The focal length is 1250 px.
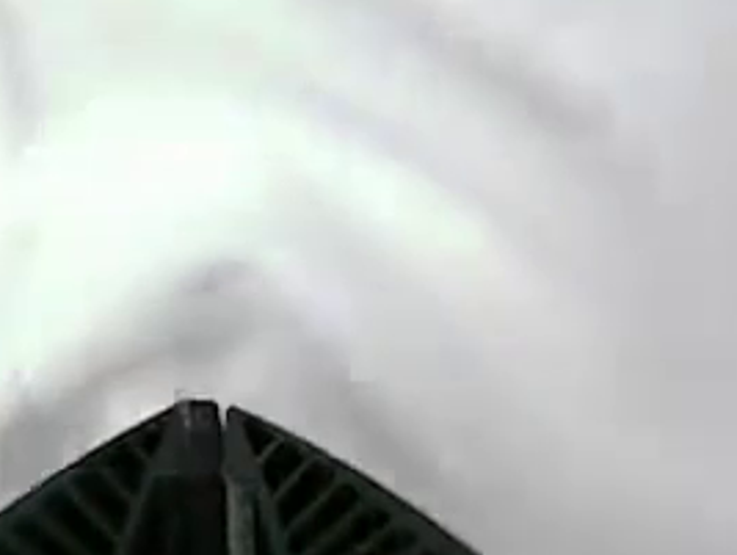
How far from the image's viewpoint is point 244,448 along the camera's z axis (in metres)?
0.118

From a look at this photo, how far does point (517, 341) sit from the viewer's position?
0.142 metres

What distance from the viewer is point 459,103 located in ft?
0.461

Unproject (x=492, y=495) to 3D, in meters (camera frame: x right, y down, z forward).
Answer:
(0.014, 0.024, 0.142)

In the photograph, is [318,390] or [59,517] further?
[318,390]

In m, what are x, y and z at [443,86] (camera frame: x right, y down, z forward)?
(0.008, -0.021, 0.140)

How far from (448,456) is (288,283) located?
0.026 meters

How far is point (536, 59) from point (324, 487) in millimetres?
56

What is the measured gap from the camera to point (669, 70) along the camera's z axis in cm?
14.4

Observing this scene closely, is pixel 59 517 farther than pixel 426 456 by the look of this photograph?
No

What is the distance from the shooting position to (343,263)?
13.7 centimetres

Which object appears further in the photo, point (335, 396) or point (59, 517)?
point (335, 396)

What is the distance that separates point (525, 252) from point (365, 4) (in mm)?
33

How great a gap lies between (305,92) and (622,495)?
5.7 cm

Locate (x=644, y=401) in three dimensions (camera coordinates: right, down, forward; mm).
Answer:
(31, 14, 145)

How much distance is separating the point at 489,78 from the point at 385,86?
0.012 m

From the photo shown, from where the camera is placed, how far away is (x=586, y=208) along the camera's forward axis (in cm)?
14.3

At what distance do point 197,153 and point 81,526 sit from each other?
0.046m

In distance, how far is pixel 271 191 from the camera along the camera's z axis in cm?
13.6

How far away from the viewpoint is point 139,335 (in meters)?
0.136

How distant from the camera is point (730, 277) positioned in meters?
0.146
